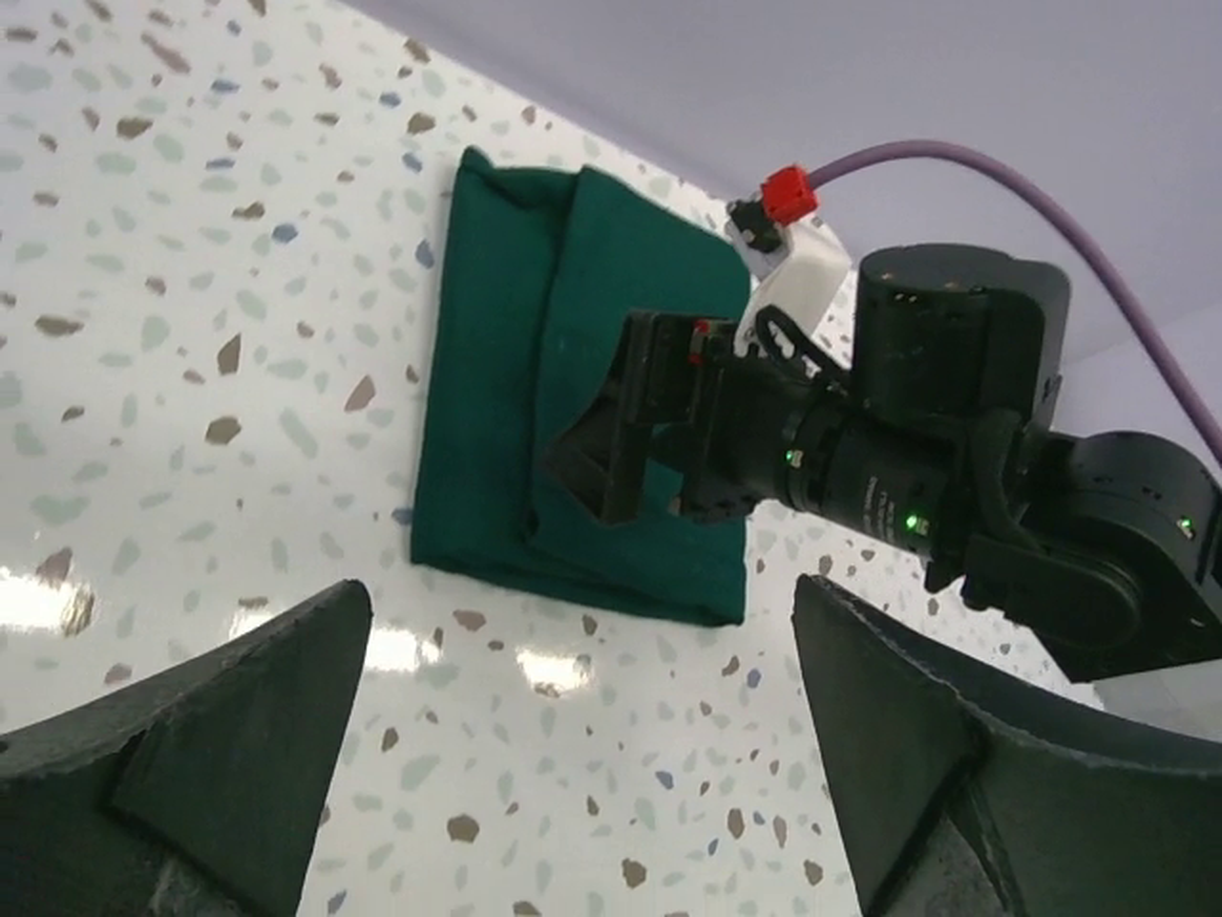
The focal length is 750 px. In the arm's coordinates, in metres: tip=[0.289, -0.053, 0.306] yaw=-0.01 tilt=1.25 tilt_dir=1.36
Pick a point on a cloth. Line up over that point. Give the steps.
Cloth: at (554, 253)
Going straight down, the gripper lands at: (302, 682)
Error right in the image ≈ 0.124 m
Error up in the image ≈ 0.299 m
Image right, in the arm's axes = (cos(yaw), sin(yaw)) = (cos(-0.01), sin(-0.01)) = (1.000, -0.010)
Image up, in the arm's axes = (-sin(yaw), cos(yaw)) = (0.010, 1.000)
Move = error right · image right + error up · image up = 0.124 · (1.000, -0.010) + 0.299 · (0.010, 1.000) = (0.127, 0.298) m
Target = tip + move = (0.289, -0.053) + (0.127, 0.298) = (0.416, 0.245) m
Distance to move = √(0.127² + 0.298²) = 0.324 m
Lined up to begin with (within 0.02 m)? 0.324 ≥ 0.02, so no
